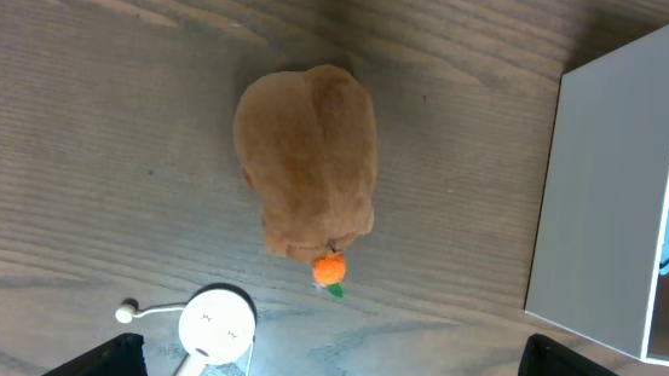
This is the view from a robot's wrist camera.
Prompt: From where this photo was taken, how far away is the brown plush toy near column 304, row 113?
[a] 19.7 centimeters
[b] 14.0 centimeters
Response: [a] 19.7 centimeters

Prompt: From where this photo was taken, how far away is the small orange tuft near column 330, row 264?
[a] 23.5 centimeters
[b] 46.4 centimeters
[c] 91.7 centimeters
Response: [a] 23.5 centimeters

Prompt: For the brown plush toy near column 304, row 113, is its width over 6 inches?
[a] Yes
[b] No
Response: [b] No

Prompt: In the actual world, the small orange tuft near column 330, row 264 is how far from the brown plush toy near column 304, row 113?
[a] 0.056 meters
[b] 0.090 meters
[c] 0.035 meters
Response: [b] 0.090 meters

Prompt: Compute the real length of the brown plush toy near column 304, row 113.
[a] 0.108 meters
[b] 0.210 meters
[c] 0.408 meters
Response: [a] 0.108 meters

